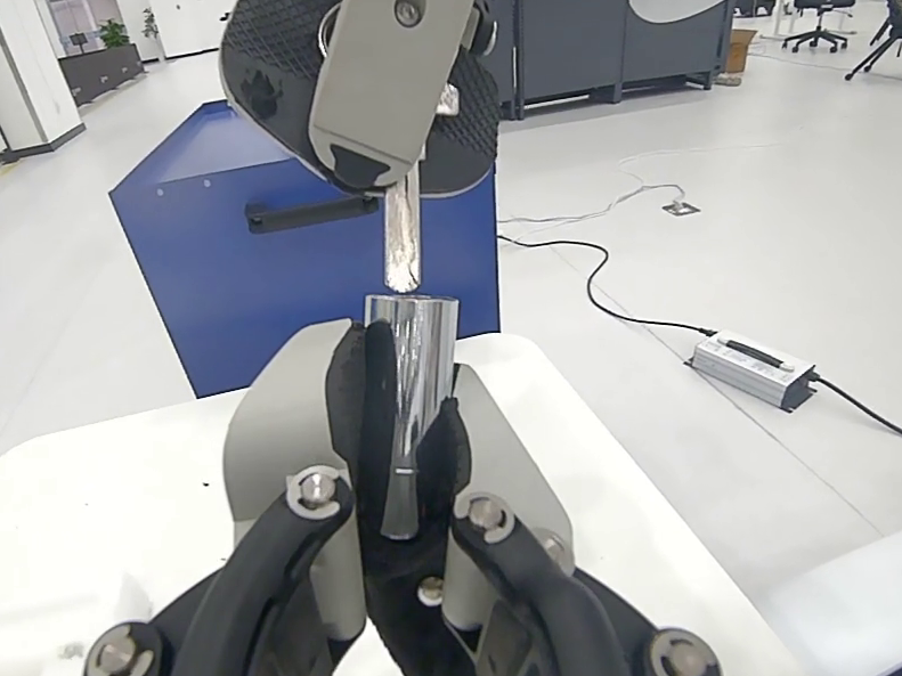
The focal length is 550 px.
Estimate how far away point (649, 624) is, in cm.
7.9
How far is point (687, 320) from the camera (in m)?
1.721
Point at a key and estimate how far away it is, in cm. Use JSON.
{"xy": [404, 249], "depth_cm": 11.1}
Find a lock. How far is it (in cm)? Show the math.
Position in the image: (414, 338)
Opposite edges: (411, 295), (411, 537)
Size in the image = 537 - 295 = 242 px
True size ≈ 4.7 cm
Distance = focal length · true size / size in the image = 550 · 4.7 / 242 = 10.7 cm
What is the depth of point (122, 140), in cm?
529.1
